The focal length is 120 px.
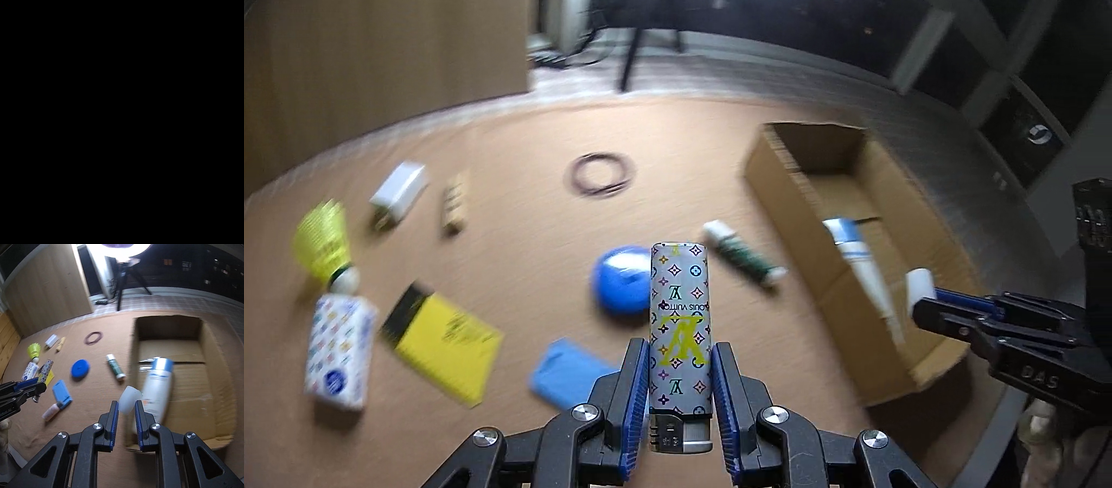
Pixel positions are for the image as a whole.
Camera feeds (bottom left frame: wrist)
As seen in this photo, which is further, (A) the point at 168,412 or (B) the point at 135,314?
(B) the point at 135,314

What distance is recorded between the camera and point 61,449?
5.0 cm

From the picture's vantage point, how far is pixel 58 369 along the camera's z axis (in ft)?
1.01

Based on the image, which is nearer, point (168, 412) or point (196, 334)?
point (168, 412)

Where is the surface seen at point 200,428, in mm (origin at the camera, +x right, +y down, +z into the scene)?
(138, 107, 146)

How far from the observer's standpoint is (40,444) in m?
0.19

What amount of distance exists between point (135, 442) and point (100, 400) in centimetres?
11.0

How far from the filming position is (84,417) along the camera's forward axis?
215mm

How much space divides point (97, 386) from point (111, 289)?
420mm

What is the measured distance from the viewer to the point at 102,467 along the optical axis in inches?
5.92

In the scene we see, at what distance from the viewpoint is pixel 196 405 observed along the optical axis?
17.2cm

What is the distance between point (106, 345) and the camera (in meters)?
0.31

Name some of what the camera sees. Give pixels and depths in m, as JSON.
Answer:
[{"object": "white cap", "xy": [129, 400], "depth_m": 0.115}, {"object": "cardboard box", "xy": [220, 375], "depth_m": 0.157}, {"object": "bottle", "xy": [156, 387], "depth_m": 0.179}]

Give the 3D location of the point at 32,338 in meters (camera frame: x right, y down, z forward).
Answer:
(-0.513, -0.167, 0.509)

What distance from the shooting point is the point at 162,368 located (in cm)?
19.9

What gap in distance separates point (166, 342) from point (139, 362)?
89 mm

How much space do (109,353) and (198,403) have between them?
0.764ft
